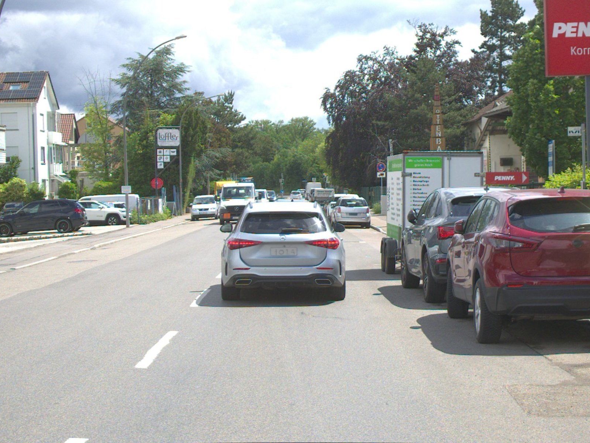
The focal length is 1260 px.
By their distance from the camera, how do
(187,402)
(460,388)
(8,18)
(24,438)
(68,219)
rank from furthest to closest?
(68,219)
(8,18)
(460,388)
(187,402)
(24,438)

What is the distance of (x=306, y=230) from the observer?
17334mm

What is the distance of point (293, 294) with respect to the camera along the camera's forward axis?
18.2 metres

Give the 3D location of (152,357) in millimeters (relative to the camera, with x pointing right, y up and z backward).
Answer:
(-1391, -1315, -12336)

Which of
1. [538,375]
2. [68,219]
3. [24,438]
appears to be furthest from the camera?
[68,219]

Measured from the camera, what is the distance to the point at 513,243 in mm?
12581

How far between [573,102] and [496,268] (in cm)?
3004

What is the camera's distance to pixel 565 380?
10.9m

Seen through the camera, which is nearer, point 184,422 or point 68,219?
point 184,422

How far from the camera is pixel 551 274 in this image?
40.7 feet

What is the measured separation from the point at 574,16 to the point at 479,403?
21.4 metres

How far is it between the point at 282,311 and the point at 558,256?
5656 millimetres

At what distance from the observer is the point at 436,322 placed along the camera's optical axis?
622 inches

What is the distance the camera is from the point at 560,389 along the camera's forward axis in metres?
10.3

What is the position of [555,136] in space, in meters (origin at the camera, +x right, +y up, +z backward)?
(9.10, 2.95, -44.05)

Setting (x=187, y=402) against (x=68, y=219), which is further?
(x=68, y=219)

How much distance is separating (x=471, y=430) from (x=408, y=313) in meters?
8.40

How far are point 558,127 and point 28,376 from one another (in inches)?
1272

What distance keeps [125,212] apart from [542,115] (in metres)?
36.7

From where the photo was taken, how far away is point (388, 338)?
14.0 m

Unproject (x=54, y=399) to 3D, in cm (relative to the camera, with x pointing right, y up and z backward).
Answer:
(-188, -138, -988)

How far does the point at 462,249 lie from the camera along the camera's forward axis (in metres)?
15.4

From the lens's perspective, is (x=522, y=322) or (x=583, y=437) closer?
(x=583, y=437)
